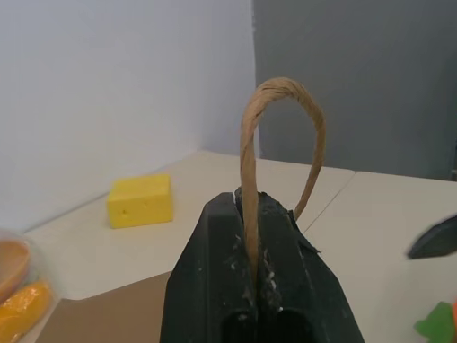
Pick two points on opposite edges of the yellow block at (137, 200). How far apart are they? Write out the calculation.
True size ≈ 10.0 cm
Edge pixels: (106, 205), (171, 196)
Apparent size = sqrt((171 - 106)^2 + (205 - 196)^2) = 66 px
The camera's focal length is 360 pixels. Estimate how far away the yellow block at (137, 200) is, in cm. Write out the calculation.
Distance from the camera = focal length * true size / apparent size = 360 * 10.0 / 66 = 54.5 cm
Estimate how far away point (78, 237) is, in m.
0.550
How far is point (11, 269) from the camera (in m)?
0.397
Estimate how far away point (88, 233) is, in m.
0.561
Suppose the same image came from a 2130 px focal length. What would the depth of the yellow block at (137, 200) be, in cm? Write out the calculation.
Distance from the camera = focal length * true size / apparent size = 2130 * 10.0 / 66 = 322.7 cm
